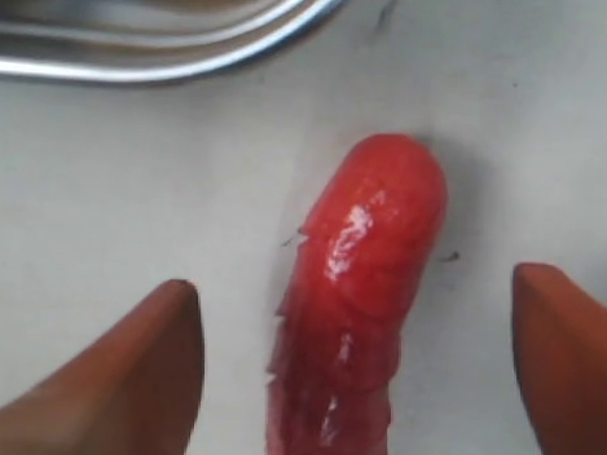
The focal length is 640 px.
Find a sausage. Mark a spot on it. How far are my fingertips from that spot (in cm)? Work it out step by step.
Where the fingertips would meet: at (362, 327), depth ≈ 12.0 cm
Sausage: at (357, 304), depth ≈ 12.7 cm
Forward = object depth − fingertip depth = 12.7 − 12.0 = 0.7 cm
Right of the fingertips ≈ -0.1 cm
Down from the fingertips ≈ -0.3 cm
Total distance = √(forward² + right² + down²) = √(0.7² + (-0.1)² + (-0.3)²) = 0.8 cm
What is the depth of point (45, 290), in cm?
15.4
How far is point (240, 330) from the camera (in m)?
0.16
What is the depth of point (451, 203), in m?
0.15
